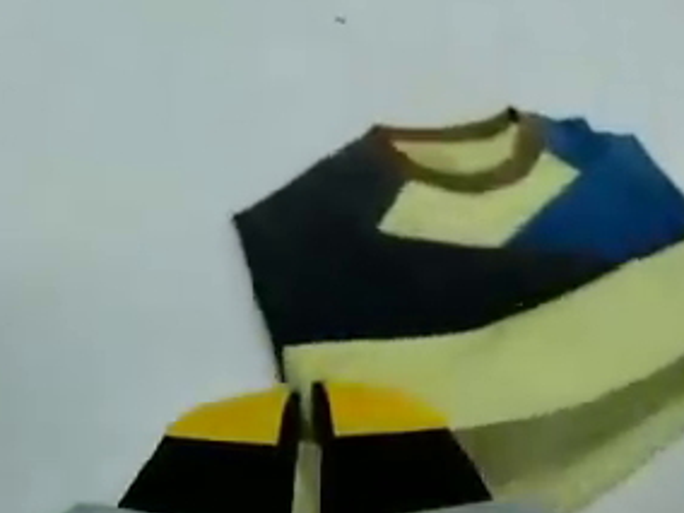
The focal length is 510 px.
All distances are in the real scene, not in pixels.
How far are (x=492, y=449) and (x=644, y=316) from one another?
0.277ft

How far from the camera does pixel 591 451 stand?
0.208 metres

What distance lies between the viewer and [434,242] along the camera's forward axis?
299mm

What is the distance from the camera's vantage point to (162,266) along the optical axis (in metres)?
0.274

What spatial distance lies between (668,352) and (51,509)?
0.279m

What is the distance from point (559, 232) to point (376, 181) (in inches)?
4.94

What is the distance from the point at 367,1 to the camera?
0.462 meters

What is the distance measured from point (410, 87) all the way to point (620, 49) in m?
0.288

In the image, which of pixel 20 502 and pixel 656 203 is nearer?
pixel 20 502

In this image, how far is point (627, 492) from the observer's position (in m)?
0.224

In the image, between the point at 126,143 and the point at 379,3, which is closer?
the point at 126,143

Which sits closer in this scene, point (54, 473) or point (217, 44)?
point (54, 473)

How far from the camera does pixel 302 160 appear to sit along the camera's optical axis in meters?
0.331

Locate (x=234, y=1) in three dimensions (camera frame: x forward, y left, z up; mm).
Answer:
(438, 102, 242)

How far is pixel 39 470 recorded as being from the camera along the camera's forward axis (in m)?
0.201

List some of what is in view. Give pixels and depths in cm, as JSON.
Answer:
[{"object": "shirt", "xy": [473, 249], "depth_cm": 30.0}]

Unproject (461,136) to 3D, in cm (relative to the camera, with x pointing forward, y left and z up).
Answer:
(35.4, -8.7, 8.4)

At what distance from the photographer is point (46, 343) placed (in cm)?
23.8
